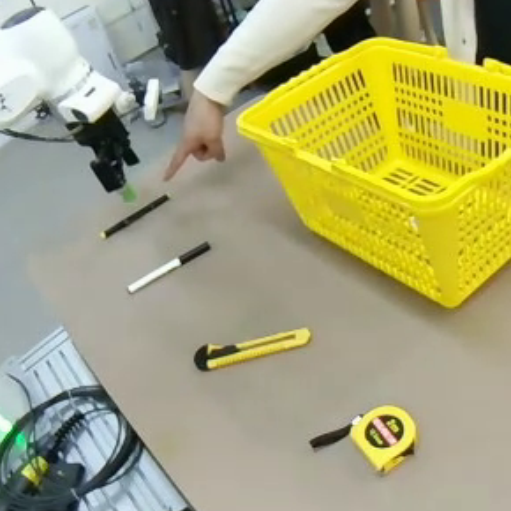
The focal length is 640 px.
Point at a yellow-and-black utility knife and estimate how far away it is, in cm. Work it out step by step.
Pixel: (252, 351)
Opposite edges: (194, 360), (310, 340)
Apparent span = √((310 − 194)² + (360 − 340)²) = 118 px
Physical span ≈ 14.4 cm
Depth = focal length × physical span / apparent span = 640 × 14.4 / 118 = 78.1 cm
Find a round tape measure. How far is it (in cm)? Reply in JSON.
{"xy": [381, 437], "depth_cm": 61.7}
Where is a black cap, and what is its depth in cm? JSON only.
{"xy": [198, 252], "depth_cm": 90.9}
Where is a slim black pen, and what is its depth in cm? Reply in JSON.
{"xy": [136, 214], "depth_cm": 103.1}
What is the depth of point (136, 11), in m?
3.815
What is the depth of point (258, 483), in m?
0.631
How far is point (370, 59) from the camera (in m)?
0.833
